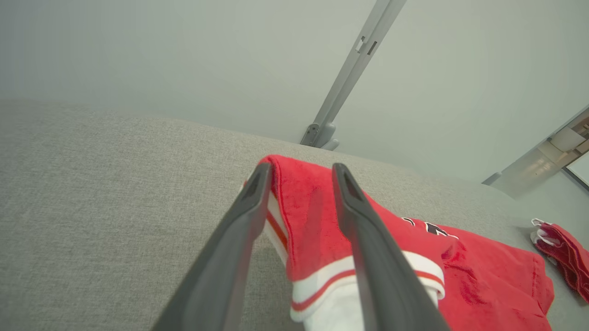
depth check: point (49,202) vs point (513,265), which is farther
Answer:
Point (513,265)
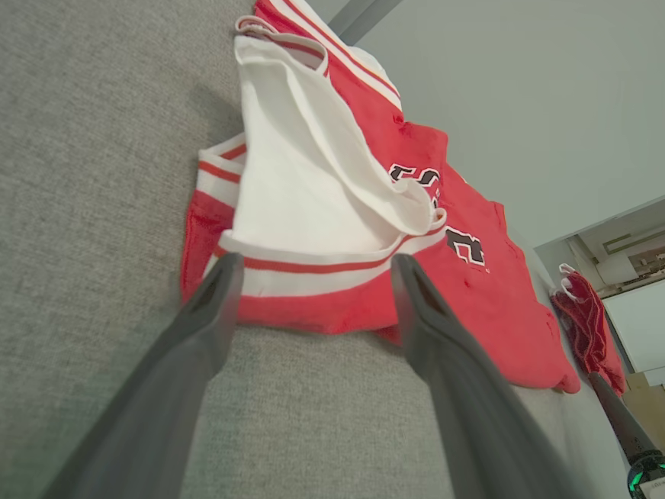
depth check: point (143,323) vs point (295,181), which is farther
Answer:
Point (295,181)
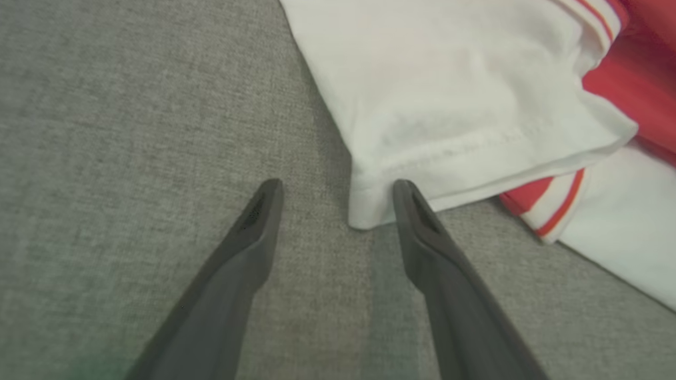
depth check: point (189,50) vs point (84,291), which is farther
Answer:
Point (189,50)
